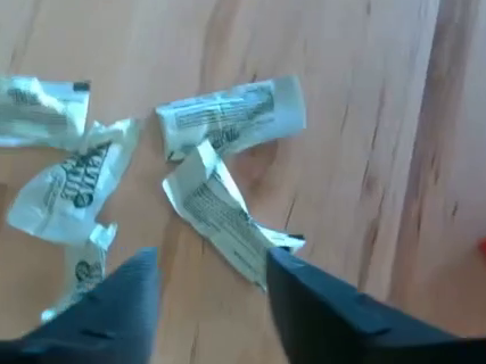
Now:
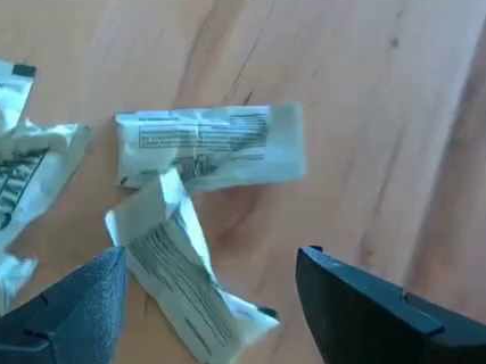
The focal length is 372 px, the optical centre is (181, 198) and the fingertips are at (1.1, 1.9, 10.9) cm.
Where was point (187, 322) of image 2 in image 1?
[235, 253]
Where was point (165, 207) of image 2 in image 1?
[205, 170]
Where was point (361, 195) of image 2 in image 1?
[359, 135]
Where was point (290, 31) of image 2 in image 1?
[279, 15]
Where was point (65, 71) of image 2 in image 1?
[111, 80]
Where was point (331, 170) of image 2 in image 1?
[331, 120]
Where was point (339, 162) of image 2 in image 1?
[336, 113]
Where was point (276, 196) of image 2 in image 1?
[289, 148]
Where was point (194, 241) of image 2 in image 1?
[231, 192]
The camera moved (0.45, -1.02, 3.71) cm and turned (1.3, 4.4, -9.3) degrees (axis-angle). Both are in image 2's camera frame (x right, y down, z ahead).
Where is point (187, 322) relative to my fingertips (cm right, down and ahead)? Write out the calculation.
Match in image 1: (235, 253)
Lens distortion: small
Corrected for the turn = (235, 253) rotated by (-1.3, -4.4, 9.3) degrees = (196, 267)
Parallax in y = 267 - 322 = -55 px
Pixels from centre = 267 - 198 = 69 px
Depth = (focal length * move down - pixels from centre * move ahead) / parallax = (372 * (-1.02) - 69 * 3.71) / (-55) = (-379.44 - 255.99) / (-55) = -635.43 / (-55) = 11.6 cm
Right of the camera = (x - centre x) * depth / focal length = (187 - 181) * 11.6 / 372 = 0.2 cm
Down from the camera = (y - centre y) * depth / focal length = (322 - 198) * 11.6 / 372 = 3.9 cm
From the fingertips = (right, down, depth) - fingertips = (0.2, 3.9, 11.6) - (1.1, 1.9, 10.9) = (-0.9, 2.0, 0.7) cm
Between the fingers? no
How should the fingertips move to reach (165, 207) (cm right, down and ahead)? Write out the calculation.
Match in image 1: (205, 170)
Lens distortion: small
Corrected for the turn = (205, 170) rotated by (-1.3, -4.4, 9.3) degrees = (180, 180)
Parallax in y = 180 - 207 = -27 px
Pixels from centre = 180 - 198 = -18 px
Depth = (focal length * move down - pixels from centre * move ahead) / parallax = (372 * (-1.02) - (-18) * 3.71) / (-27) = (-379.44 - (-66.78)) / (-27) = -312.66 / (-27) = 11.6 cm
Right of the camera = (x - centre x) * depth / focal length = (165 - 181) * 11.6 / 372 = -0.5 cm
Down from the camera = (y - centre y) * depth / focal length = (207 - 198) * 11.6 / 372 = 0.3 cm
From the fingertips = (right, down, depth) - fingertips = (-0.5, 0.3, 11.6) - (1.1, 1.9, 10.9) = (-1.6, -1.6, 0.7) cm
Between the fingers? maybe
